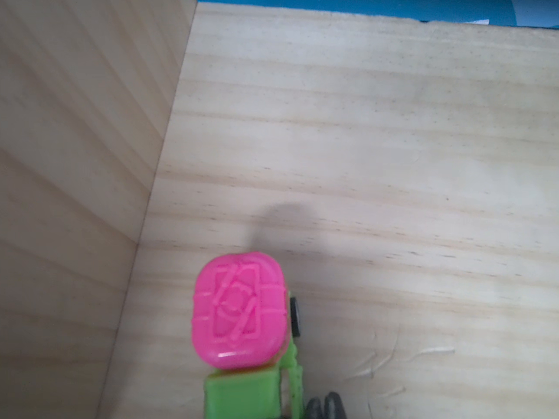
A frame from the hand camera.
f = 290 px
[request] I want to know how far the surface at (330, 179) is from the camera. Use mm. Roughly is fine. Leave out the unit.
[reply] 125
[request] I want to know how far the surface at (147, 245) is from the camera. Use mm. Roughly is fine. Leave out the unit.
[reply] 121
[request] I want to know how far the shelf located at (451, 157) is from the camera. Use mm. Roughly is fine. Leave out the unit.
[reply] 123
[request] I want to know how far the pink-and-green truck located at (246, 342) is from the camera. Use mm. Roughly is fine. Leave out the unit.
[reply] 73
